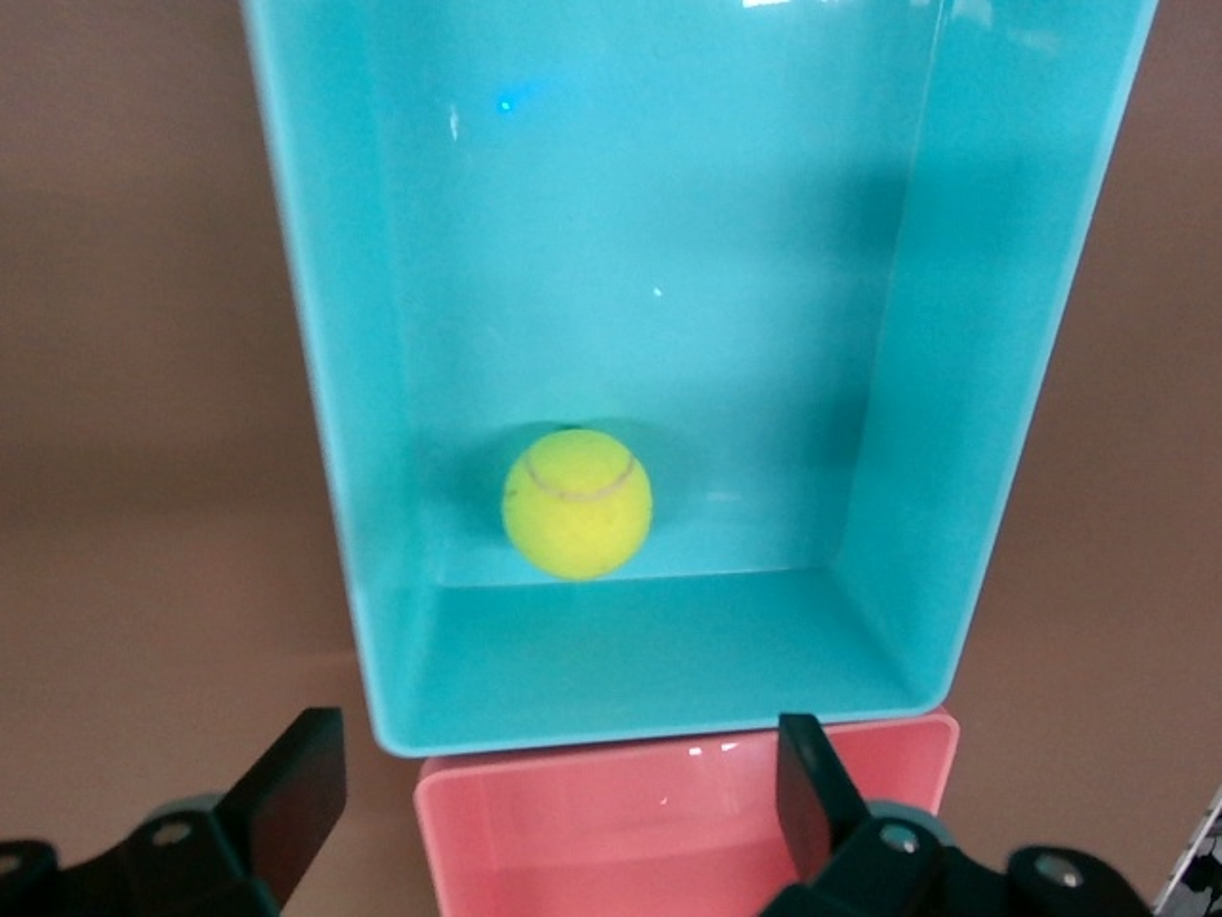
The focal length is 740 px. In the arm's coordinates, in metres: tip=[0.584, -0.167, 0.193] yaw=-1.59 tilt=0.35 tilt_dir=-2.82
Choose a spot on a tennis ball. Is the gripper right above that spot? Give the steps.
Tennis ball: pixel (575, 505)
Where the gripper would land: (539, 446)
Gap right in the picture ~ 0.012 m
Gap up in the picture ~ -0.018 m
Picture right, in the arm's axes = (cos(yaw), sin(yaw)) = (cos(-1.59), sin(-1.59)) = (-0.019, -1.000)
Picture up, in the arm's axes = (-sin(yaw), cos(yaw)) = (1.000, -0.019)
Move = gap right * picture right + gap up * picture up = 0.012 * (-0.019, -1.000) + (-0.018) * (1.000, -0.019) = (-0.018, -0.012) m
New position = tip + move = (0.584, -0.167) + (-0.018, -0.012) = (0.566, -0.179) m
Length of the move = sqrt((-0.018)**2 + (-0.012)**2) = 0.022 m
Lined up (within 0.02 m)? 0.022 >= 0.02, so no
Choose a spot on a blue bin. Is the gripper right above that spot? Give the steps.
Blue bin: pixel (1012, 362)
Where the gripper would land: (539, 446)
Gap right in the picture ~ 0.165 m
Gap up in the picture ~ 0.044 m
Picture right, in the arm's axes = (cos(yaw), sin(yaw)) = (cos(-1.59), sin(-1.59)) = (-0.019, -1.000)
Picture up, in the arm's axes = (-sin(yaw), cos(yaw)) = (1.000, -0.019)
Move = gap right * picture right + gap up * picture up = 0.165 * (-0.019, -1.000) + 0.044 * (1.000, -0.019) = (0.041, -0.166) m
New position = tip + move = (0.584, -0.167) + (0.041, -0.166) = (0.625, -0.333) m
Length of the move = sqrt(0.041**2 + (-0.166)**2) = 0.171 m
Lined up (within 0.02 m)? 0.171 >= 0.02, so no
